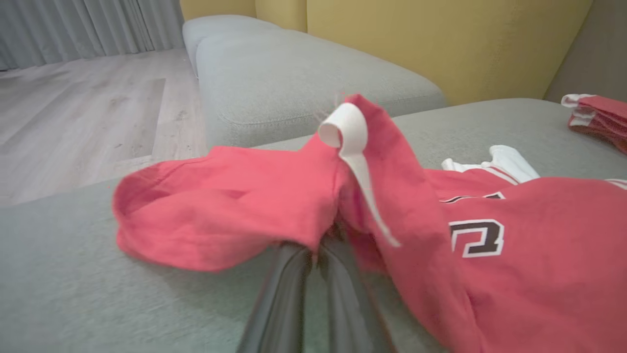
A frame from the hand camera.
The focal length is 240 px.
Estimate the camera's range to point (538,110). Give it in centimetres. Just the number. 39.1
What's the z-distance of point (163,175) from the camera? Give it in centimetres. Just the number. 21.2
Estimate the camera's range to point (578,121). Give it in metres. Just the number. 0.301
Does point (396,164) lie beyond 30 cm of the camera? no
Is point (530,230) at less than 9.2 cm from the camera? no
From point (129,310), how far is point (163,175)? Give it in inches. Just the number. 4.7
